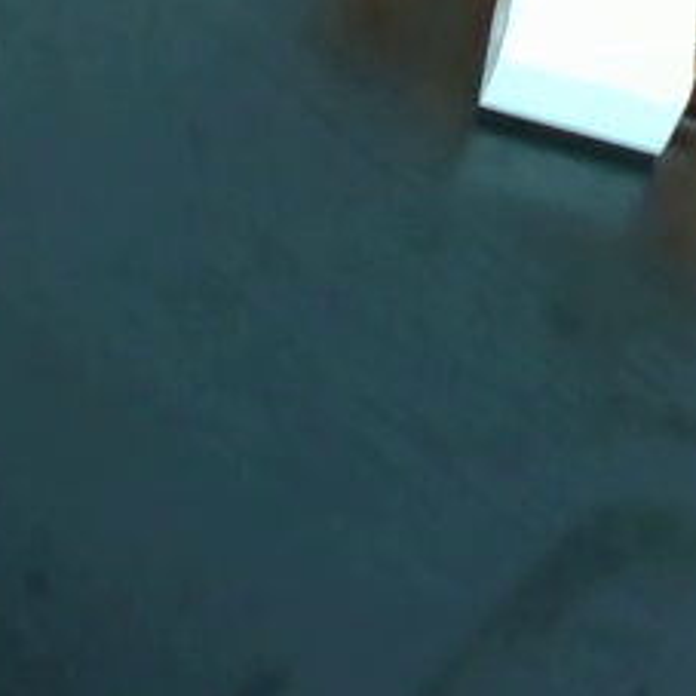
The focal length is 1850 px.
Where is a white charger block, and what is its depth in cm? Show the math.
Pixel: (593, 38)
Edges: (496, 21), (694, 75)
Size in pixels = √((694 - 496)² + (75 - 21)²) = 205 px
Real size ≈ 5.5 cm
Distance = focal length · real size / size in pixels = 1850 · 5.5 / 205 = 49.6 cm
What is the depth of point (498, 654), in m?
0.407
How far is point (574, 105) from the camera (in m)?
0.500
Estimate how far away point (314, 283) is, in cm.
45.3
